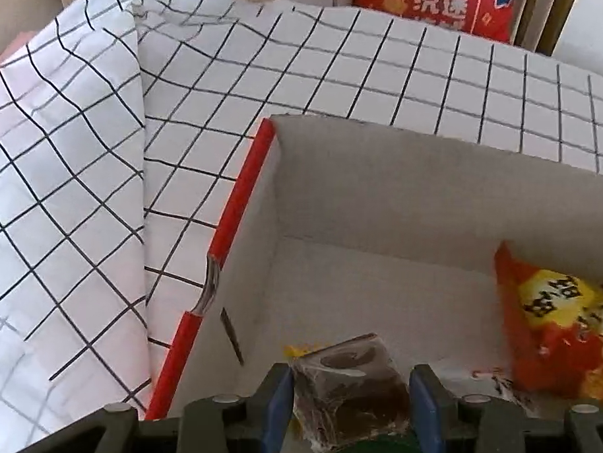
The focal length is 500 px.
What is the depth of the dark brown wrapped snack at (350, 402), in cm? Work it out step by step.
True size ≈ 3.1 cm
Edge pixels: (335, 344), (361, 440)
Size in the image = √((361 − 335)² + (440 − 344)²) = 99 px
Depth = focal length × true size ÷ size in the image = 500 × 3.1 ÷ 99 = 15.7 cm
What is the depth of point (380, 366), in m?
0.151
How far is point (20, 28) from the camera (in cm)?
49.7
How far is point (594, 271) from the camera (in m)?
0.305
